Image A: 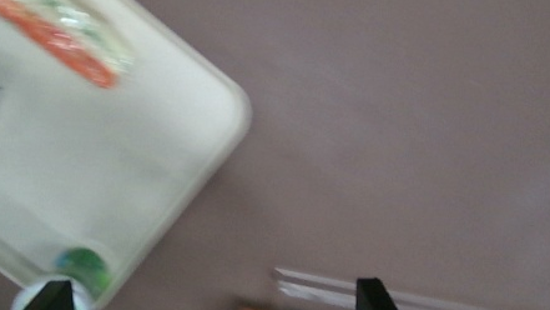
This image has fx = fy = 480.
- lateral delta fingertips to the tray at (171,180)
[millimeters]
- Estimate: 64 millimeters to the left.
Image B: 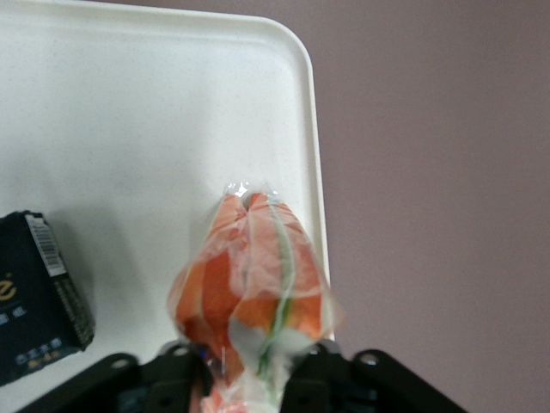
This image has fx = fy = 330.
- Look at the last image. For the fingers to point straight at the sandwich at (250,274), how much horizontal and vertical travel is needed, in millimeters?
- The move is 1 millimeter to the left and 32 millimeters up.
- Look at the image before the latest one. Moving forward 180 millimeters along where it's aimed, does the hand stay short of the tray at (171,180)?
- Yes.
